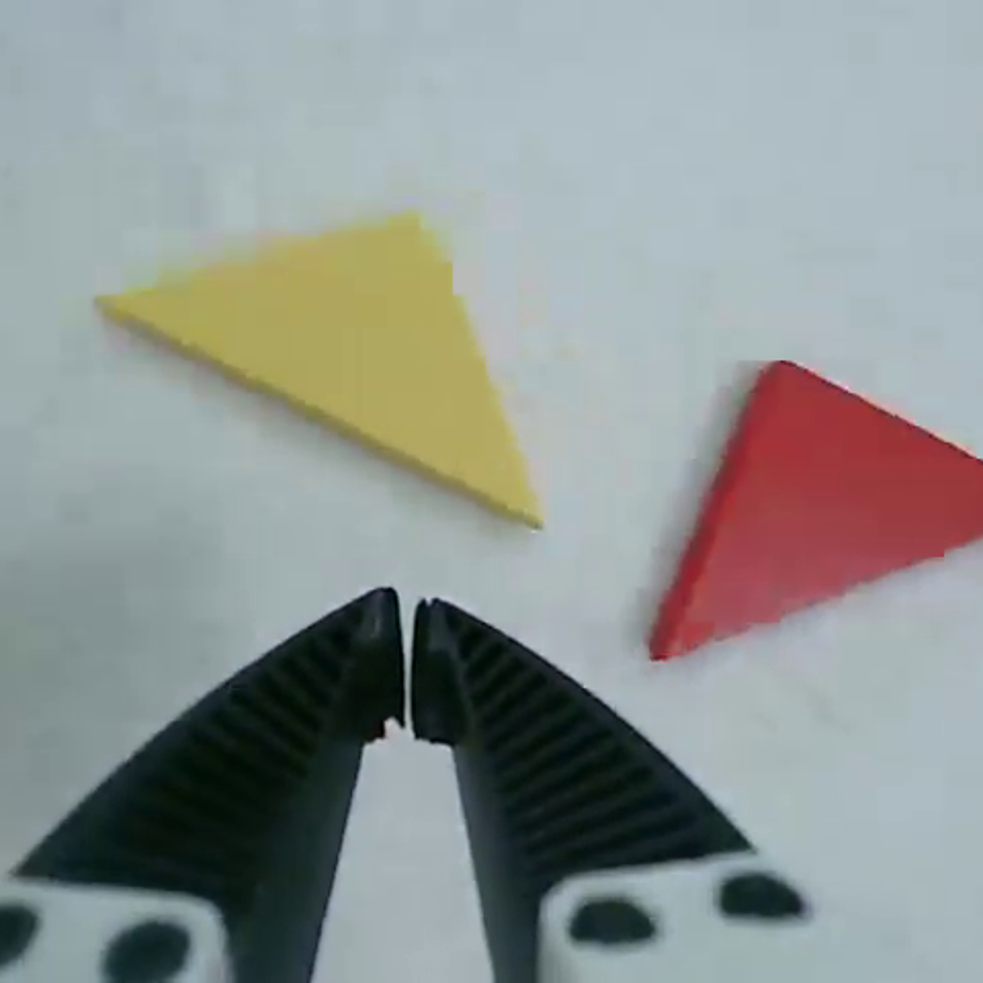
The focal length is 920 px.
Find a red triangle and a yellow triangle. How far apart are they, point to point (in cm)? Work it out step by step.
Red triangle: at (820, 504), depth ≈ 18.8 cm
Yellow triangle: at (338, 338), depth ≈ 18.5 cm
Offset across the image ≈ 10.3 cm
Depth offset = 18.8 - 18.5 = 0.3 cm
Distance = √(offset across the image² + depth offset²) = √(10.3² + 0.3²) = 10.3 cm
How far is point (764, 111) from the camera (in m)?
0.206
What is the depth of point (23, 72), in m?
0.193
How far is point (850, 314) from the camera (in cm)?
20.2
